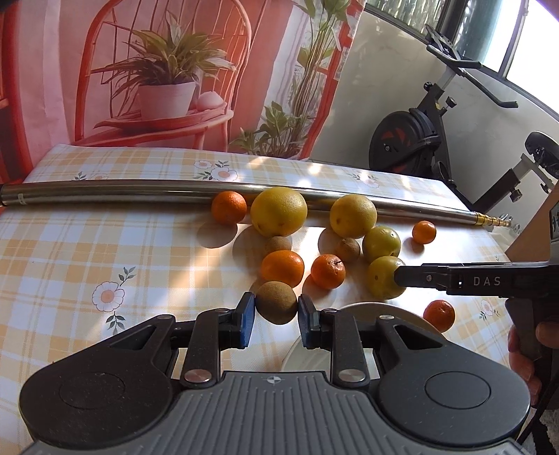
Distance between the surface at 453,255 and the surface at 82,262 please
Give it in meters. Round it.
0.51
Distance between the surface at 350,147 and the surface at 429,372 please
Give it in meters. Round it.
1.63
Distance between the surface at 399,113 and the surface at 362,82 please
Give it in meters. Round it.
0.27
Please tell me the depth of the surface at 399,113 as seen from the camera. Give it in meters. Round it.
1.17
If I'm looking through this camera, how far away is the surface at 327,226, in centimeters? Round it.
33
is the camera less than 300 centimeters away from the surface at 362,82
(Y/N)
Y.
